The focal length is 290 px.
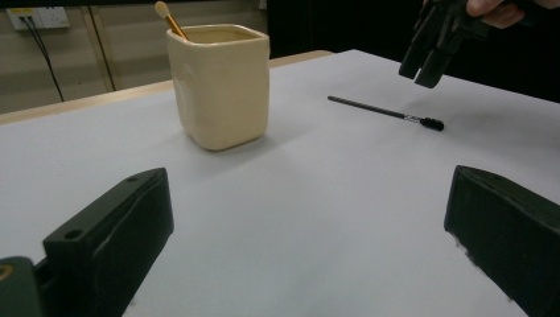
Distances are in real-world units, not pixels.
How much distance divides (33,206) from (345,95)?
395 millimetres

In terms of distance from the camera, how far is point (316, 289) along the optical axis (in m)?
0.181

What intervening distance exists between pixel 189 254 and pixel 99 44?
137.5 cm

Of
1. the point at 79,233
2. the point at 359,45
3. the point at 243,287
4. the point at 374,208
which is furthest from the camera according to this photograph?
the point at 359,45

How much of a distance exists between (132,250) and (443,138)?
367 mm

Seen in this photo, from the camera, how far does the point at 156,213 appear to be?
0.084 m

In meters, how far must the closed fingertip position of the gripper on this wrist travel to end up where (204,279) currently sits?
0.116

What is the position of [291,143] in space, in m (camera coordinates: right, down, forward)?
(0.012, -0.017, 0.326)

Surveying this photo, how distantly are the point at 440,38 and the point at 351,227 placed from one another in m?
0.239

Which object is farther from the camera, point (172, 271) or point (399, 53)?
point (399, 53)

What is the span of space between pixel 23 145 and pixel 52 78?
1.116 meters

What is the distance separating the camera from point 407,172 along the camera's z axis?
28.9 cm

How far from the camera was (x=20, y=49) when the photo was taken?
1.050 meters

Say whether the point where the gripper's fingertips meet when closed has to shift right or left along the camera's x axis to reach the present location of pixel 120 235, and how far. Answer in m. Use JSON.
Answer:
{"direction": "left", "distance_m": 0.047}

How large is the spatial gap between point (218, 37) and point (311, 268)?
0.845 feet

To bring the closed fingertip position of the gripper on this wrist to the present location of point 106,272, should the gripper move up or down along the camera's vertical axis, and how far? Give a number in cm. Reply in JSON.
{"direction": "down", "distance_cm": 1.8}

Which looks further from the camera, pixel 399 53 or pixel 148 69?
pixel 148 69

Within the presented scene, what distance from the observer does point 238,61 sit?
0.258 meters

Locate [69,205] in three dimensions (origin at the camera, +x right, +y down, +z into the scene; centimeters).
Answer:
(-17.4, 3.8, 23.4)

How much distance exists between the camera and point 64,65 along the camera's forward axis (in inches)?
45.86

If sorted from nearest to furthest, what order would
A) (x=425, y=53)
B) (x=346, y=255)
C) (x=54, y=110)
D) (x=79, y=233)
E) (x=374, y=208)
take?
(x=79, y=233) < (x=346, y=255) < (x=374, y=208) < (x=425, y=53) < (x=54, y=110)

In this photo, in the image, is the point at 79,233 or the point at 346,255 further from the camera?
the point at 346,255

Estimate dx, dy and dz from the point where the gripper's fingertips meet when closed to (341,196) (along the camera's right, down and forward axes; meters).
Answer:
(0.044, 0.026, 0.142)

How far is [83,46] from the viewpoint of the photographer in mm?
1189

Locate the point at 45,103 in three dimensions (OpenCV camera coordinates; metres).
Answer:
(-0.966, -0.226, 1.168)

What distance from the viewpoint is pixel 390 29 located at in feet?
3.782

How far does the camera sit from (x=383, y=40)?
3.919 feet
